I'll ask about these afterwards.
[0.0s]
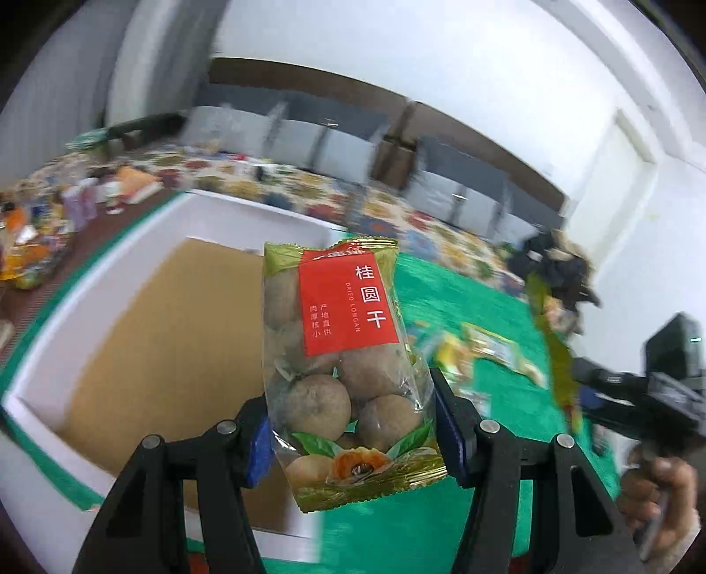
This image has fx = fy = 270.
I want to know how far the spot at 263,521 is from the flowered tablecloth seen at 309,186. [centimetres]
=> 115.7
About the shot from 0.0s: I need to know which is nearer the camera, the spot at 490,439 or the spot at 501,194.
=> spot at 490,439
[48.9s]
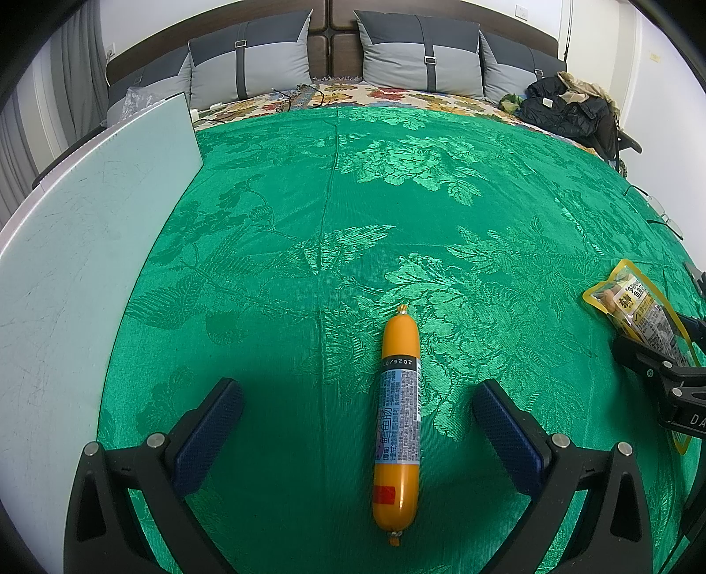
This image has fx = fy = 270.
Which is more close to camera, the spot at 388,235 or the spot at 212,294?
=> spot at 212,294
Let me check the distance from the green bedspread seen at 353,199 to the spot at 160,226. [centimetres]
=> 16.7
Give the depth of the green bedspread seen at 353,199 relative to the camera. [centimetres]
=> 19.8
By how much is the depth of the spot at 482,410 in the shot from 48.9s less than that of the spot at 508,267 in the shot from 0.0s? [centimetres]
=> 116.6
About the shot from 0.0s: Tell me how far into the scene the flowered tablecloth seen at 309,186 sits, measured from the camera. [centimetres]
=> 109.1
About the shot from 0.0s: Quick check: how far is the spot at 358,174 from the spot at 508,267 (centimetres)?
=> 91.8
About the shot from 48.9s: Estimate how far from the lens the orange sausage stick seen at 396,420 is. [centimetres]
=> 9.1
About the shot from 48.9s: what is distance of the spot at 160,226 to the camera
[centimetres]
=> 18.3
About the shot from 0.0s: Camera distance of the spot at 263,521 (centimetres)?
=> 20.2
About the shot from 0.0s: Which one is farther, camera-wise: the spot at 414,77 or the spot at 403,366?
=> spot at 414,77
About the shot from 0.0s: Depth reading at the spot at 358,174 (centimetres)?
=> 126.6
